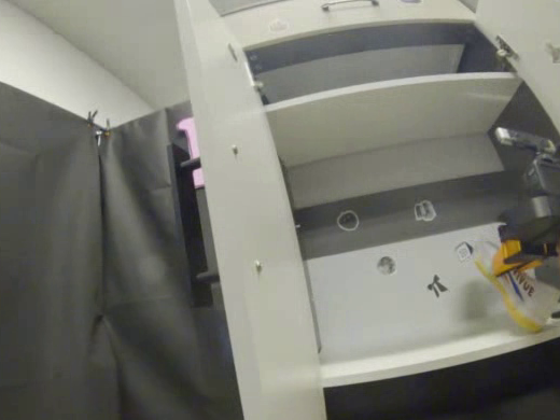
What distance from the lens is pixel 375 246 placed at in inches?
24.40

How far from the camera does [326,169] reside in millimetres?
683

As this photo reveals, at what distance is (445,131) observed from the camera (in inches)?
25.72

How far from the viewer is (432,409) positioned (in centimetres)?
53.7

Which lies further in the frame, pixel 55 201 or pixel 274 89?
pixel 55 201

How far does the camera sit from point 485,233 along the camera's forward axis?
0.599 meters

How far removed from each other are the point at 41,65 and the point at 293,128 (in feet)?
7.226

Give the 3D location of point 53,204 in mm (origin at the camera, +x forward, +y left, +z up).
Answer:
(1010, 772, 56)

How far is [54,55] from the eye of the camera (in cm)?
190.9

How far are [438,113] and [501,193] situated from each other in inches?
8.70

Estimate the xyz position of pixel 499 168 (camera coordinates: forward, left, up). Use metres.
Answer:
(0.634, -0.473, 0.124)

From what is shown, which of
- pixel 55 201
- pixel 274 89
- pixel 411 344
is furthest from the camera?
pixel 55 201

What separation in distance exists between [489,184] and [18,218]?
49.73 inches

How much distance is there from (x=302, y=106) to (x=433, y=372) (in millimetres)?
599

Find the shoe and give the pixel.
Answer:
[522,288]

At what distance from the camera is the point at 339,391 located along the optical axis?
0.573 meters

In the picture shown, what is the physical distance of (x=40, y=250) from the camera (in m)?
0.875

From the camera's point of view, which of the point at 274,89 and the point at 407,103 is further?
the point at 274,89
